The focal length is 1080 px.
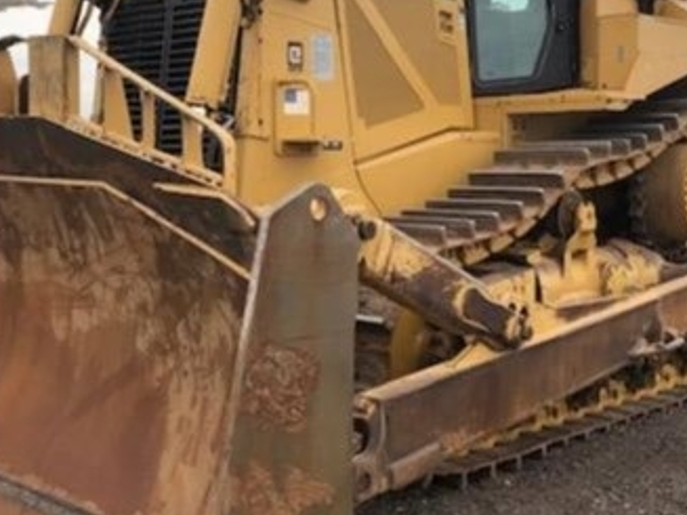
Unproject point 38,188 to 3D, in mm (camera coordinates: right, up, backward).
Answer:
(-1109, 252, -3879)

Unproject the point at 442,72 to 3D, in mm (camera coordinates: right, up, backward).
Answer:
(505, 950, -5578)

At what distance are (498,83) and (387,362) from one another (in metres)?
1.90

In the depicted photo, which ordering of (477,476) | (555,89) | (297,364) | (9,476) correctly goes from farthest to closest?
(555,89), (477,476), (9,476), (297,364)

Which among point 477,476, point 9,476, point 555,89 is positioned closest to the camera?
point 9,476

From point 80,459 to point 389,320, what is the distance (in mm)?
1603

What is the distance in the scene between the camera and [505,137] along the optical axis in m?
5.87

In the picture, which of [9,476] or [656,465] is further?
[656,465]

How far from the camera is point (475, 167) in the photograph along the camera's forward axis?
5.70 meters

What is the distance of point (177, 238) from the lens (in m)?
3.57

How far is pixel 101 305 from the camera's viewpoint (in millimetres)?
3951

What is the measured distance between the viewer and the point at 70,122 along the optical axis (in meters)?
3.55

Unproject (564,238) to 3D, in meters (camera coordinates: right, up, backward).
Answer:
(1.10, 0.10, -5.53)

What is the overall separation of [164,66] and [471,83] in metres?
1.77

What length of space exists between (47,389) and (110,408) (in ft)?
1.17

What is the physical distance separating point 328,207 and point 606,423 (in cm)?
277

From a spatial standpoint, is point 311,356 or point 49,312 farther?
point 49,312

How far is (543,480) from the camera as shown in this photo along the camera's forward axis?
491 cm

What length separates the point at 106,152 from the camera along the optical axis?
11.5 ft

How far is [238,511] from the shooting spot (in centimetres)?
310

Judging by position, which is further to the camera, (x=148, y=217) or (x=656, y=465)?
(x=656, y=465)

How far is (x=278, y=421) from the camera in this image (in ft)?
10.5

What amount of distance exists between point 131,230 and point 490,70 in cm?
282
